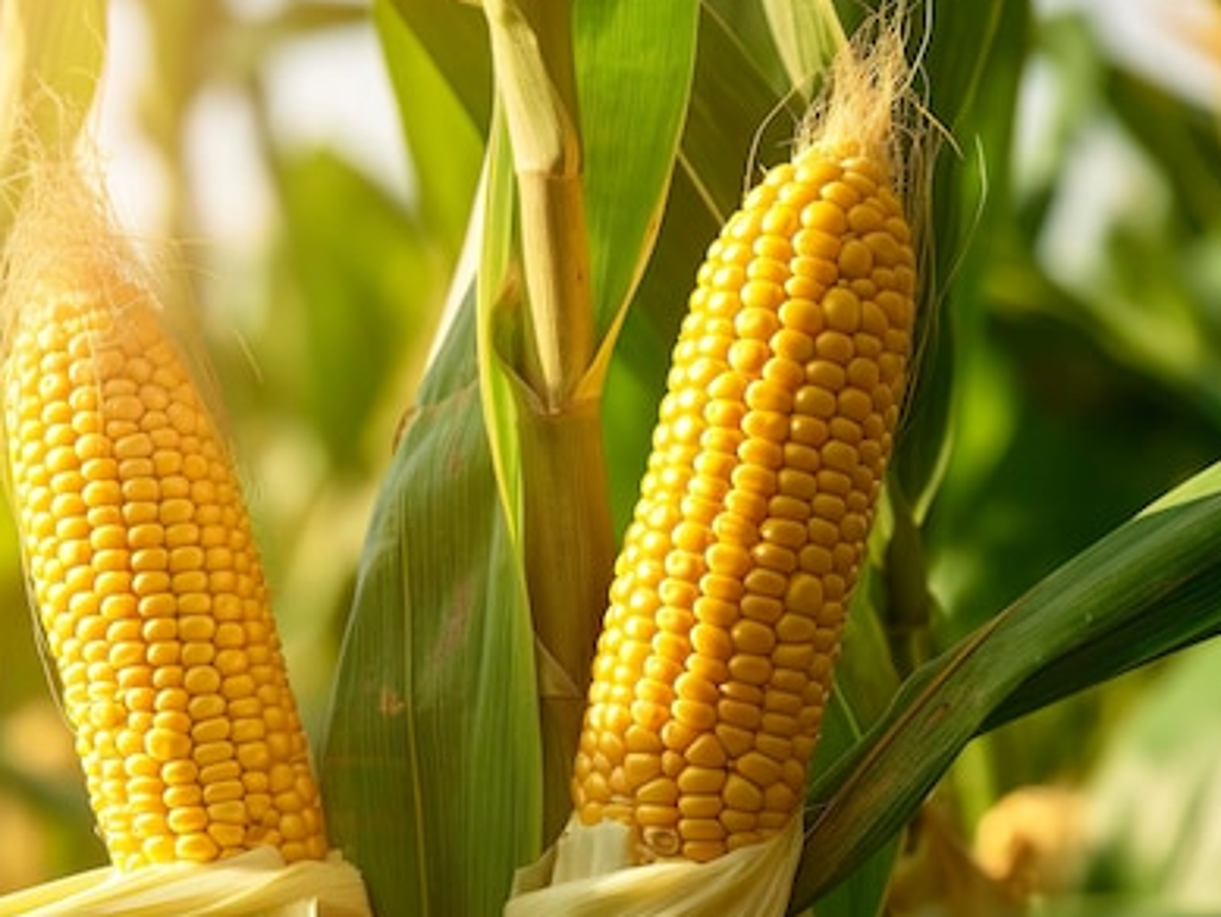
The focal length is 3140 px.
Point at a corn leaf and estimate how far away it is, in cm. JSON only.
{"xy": [437, 711], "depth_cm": 66.7}
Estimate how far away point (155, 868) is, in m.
0.631
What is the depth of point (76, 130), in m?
0.711
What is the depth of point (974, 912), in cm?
77.2
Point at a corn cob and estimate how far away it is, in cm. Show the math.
Location: (758, 500)
Edges: (663, 852), (864, 61)
Span in pixels = sqrt((864 - 663)**2 + (852 - 61)**2) = 816 px
Physical span ~ 15.6 cm
Depth = focal length * physical span / span in pixels = 3140 * 15.6 / 816 = 60.0 cm
